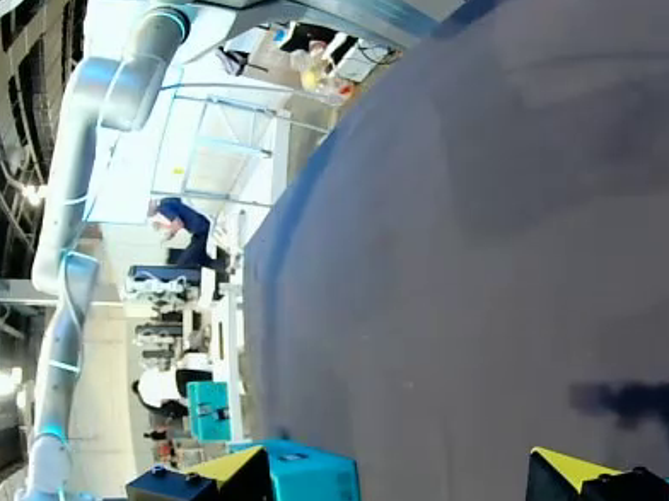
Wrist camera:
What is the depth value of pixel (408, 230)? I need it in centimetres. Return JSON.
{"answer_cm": 48}

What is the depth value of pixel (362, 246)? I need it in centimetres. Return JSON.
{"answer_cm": 58}

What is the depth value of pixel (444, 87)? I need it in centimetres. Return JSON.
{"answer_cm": 46}

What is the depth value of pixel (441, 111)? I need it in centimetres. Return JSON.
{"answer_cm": 46}

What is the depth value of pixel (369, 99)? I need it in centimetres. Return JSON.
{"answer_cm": 64}

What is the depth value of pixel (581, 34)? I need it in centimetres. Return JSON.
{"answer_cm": 27}

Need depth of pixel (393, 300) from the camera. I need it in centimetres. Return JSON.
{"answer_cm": 49}

